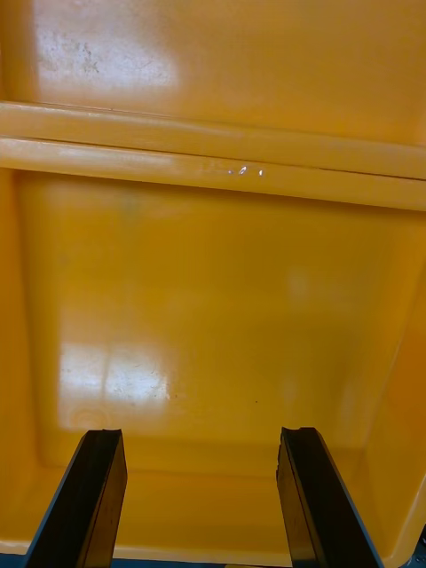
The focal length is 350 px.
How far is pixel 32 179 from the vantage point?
0.236 meters

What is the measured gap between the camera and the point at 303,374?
11.53 inches

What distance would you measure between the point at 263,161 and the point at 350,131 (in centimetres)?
9.6

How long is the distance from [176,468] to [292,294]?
0.200 meters

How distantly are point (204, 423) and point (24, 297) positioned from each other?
0.184 metres

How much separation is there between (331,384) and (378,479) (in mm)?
98

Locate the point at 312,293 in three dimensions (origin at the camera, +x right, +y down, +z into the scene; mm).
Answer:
(83, 14, 268)

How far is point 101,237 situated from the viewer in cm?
25.1

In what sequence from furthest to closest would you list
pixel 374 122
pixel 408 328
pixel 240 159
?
1. pixel 408 328
2. pixel 374 122
3. pixel 240 159

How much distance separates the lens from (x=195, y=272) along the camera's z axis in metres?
0.261

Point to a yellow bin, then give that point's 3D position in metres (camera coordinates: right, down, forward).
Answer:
(214,310), at (0.008, 0.027, 0.271)

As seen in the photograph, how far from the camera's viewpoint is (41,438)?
0.313 meters

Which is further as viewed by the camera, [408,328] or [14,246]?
[408,328]

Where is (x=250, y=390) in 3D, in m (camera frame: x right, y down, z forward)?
(0.039, 0.099, 0.298)

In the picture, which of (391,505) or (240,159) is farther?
(391,505)

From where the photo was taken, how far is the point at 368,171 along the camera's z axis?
17.6 centimetres

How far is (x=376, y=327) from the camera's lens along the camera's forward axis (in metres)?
0.279

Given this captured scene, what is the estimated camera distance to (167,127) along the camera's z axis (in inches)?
6.62
